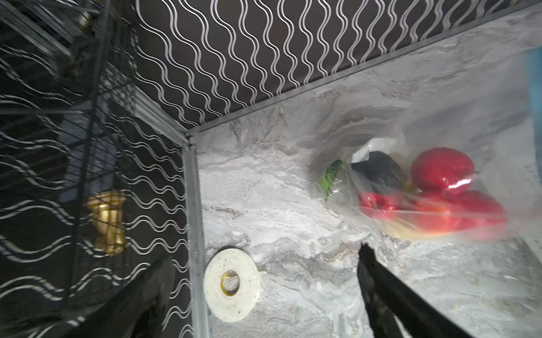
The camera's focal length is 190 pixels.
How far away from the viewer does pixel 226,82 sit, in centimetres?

49.1

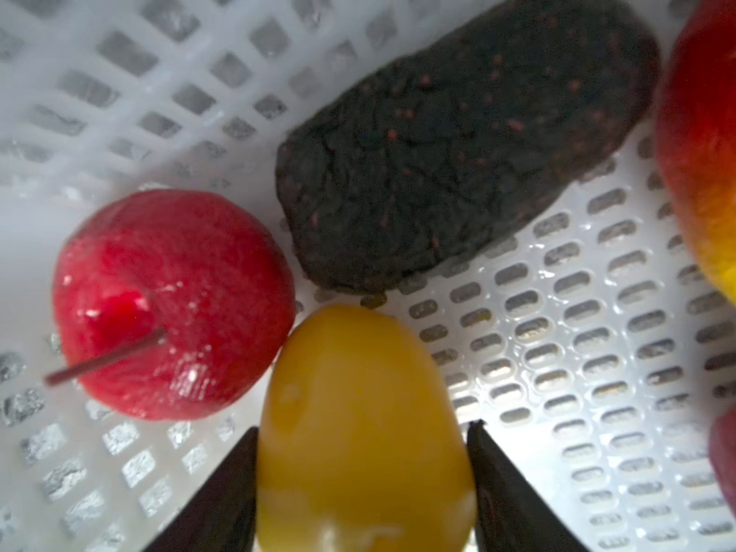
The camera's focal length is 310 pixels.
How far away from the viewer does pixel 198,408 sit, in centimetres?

8.0

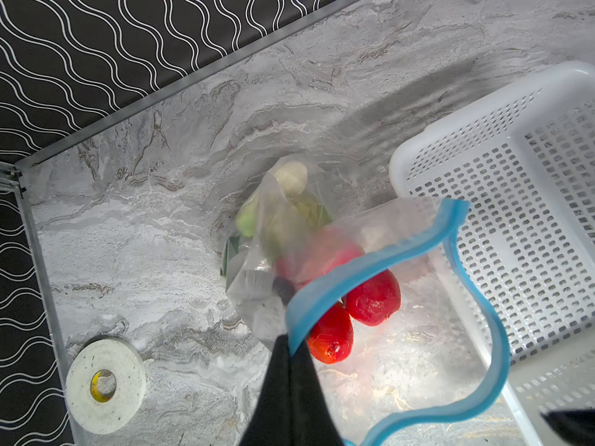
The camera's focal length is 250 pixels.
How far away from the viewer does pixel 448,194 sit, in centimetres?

37.2

